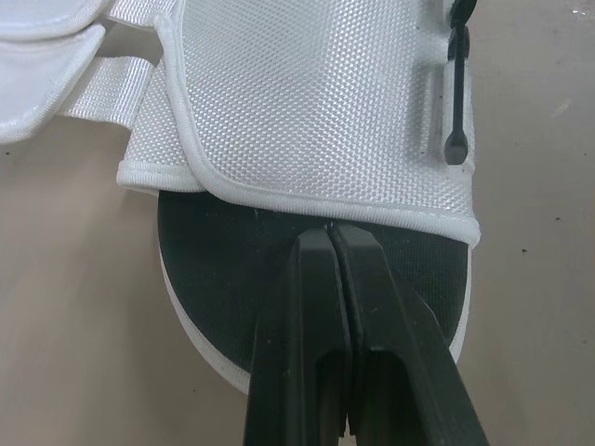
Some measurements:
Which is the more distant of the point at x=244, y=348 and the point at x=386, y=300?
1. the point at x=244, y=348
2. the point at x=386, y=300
1. the point at x=244, y=348
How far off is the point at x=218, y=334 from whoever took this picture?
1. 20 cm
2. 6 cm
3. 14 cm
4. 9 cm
4. 9 cm
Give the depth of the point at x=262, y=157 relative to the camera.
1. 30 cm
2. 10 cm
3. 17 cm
2. 10 cm
